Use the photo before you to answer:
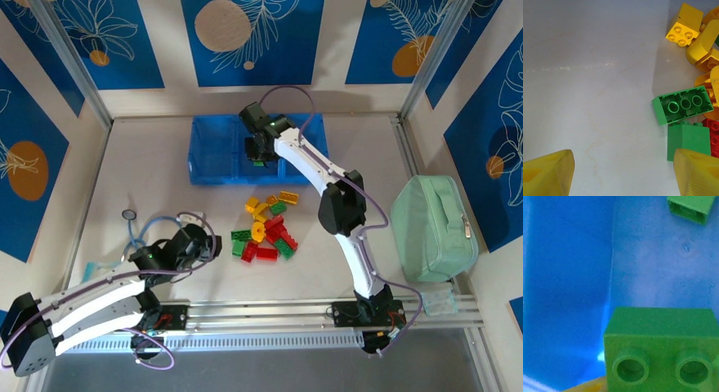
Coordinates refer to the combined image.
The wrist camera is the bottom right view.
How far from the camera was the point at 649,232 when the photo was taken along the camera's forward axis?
21.2 centimetres

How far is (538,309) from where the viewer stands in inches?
5.13

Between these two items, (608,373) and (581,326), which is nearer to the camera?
(608,373)

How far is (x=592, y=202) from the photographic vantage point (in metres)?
0.179

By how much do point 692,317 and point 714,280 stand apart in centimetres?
13.5

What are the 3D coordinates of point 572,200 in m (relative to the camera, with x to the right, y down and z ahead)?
(-0.027, -0.054, 0.153)

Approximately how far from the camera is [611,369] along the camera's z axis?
0.072m

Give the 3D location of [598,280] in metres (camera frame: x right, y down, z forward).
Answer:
(-0.017, -0.010, 0.199)

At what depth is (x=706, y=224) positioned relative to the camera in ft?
0.652

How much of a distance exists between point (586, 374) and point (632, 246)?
107mm

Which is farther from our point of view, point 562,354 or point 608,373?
point 562,354

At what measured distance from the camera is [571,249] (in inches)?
6.16

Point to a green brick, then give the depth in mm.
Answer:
[663, 357], 68 mm

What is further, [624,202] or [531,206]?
[624,202]

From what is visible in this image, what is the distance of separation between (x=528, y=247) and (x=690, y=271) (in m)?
0.127

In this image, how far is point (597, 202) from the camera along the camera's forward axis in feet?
0.610

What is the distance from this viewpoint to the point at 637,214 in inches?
8.43
